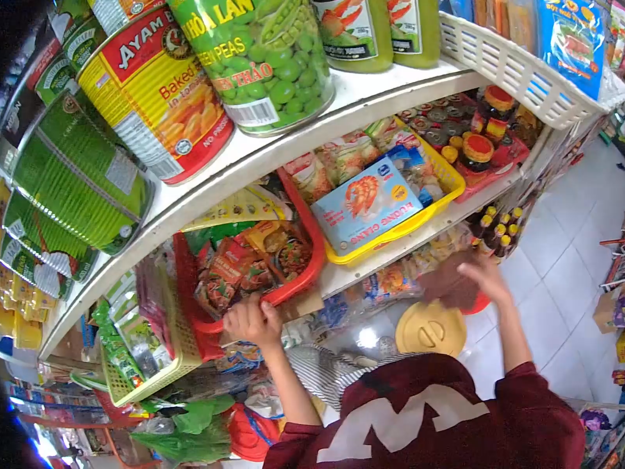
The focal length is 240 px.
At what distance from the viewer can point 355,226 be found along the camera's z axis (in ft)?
1.360

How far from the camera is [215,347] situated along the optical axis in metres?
0.427

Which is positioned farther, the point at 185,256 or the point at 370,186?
the point at 185,256

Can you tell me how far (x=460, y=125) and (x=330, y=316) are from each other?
2.151 feet

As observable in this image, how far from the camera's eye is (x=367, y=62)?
15.3 centimetres

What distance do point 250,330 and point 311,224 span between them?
205 mm

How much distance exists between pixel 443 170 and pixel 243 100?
439 millimetres

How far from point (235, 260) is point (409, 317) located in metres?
0.779

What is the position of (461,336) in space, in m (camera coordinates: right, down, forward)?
(0.647, 0.457, 0.849)

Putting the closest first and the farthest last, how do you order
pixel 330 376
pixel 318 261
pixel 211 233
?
pixel 318 261 → pixel 211 233 → pixel 330 376

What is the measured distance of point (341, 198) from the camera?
0.423 metres

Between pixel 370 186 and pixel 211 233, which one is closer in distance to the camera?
pixel 370 186

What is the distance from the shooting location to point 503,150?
0.416 m

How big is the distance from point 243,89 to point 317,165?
0.368m

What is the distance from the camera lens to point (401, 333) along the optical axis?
90.3 centimetres

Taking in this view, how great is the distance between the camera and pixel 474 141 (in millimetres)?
380

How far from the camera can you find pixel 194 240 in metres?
0.496

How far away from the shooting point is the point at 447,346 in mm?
848

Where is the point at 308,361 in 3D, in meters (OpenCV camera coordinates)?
(-0.022, 0.389, 0.670)

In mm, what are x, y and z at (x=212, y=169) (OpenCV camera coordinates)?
(-65, -41, 142)

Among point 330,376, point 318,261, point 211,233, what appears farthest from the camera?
point 330,376

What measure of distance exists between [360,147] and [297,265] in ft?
0.897
